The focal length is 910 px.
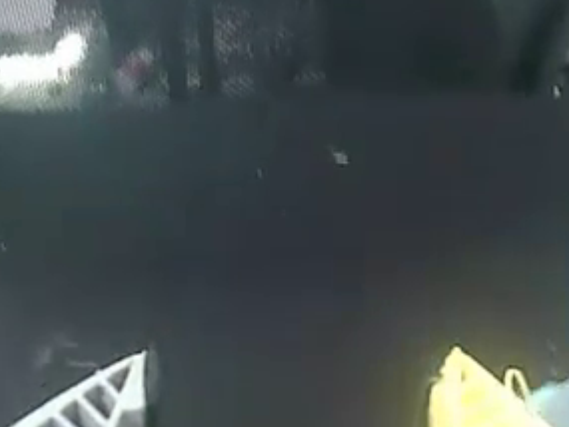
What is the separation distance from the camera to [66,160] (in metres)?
0.550

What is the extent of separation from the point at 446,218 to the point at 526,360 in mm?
102

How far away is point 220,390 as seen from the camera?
39.2 centimetres

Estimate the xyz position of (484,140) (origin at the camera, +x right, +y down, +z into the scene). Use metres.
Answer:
(0.114, -0.042, 0.523)

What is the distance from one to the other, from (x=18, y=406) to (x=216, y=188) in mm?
171

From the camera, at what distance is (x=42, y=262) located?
47.4 cm

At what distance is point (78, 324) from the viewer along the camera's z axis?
0.433 meters

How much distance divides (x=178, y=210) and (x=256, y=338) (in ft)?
0.369

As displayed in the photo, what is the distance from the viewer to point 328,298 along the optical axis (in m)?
0.432

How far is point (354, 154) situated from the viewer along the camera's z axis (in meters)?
0.526

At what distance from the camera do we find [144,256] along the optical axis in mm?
470

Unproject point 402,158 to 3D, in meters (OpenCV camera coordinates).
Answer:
(0.067, -0.031, 0.518)

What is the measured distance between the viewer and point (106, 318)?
43.6 cm

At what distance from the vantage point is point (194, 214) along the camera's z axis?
0.495 meters

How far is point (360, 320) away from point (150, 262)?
4.60 inches

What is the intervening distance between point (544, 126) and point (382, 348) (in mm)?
197

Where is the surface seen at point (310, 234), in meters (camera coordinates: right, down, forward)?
(0.013, 0.011, 0.472)

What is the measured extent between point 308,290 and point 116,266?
4.04 inches
